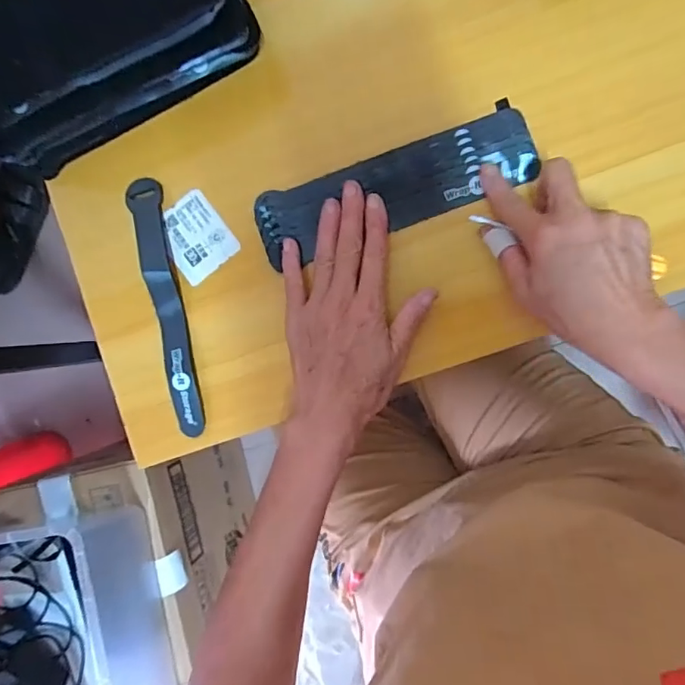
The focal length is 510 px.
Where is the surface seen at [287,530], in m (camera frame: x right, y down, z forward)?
(-0.033, 0.117, 0.329)

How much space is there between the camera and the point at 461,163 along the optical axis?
13.90 inches

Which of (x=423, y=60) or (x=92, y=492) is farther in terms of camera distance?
(x=92, y=492)

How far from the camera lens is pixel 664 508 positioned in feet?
1.15

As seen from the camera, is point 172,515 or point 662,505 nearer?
point 662,505

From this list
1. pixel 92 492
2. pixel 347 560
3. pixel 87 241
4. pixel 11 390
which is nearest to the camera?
pixel 87 241

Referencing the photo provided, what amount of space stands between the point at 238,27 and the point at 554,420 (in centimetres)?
40.4

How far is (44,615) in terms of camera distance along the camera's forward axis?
2.257 feet

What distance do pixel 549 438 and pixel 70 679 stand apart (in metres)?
0.66

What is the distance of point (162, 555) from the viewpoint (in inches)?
25.96

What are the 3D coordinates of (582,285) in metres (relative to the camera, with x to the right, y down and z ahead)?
(0.143, -0.034, 0.295)

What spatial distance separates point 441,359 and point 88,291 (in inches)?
10.94

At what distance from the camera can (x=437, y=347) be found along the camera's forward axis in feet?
1.22

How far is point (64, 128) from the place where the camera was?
0.39 meters

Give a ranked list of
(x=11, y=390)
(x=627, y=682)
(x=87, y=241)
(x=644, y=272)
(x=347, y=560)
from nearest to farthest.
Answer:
1. (x=627, y=682)
2. (x=644, y=272)
3. (x=87, y=241)
4. (x=347, y=560)
5. (x=11, y=390)

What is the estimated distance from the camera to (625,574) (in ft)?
0.86

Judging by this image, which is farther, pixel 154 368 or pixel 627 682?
pixel 154 368

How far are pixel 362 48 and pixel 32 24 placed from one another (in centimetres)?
21.8

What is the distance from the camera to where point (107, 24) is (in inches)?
13.93

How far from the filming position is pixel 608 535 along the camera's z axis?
0.988ft

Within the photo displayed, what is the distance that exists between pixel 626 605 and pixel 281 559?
19.2cm

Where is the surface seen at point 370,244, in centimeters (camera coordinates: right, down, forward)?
(2.1, -6.9, 35.5)

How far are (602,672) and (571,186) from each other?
251 mm
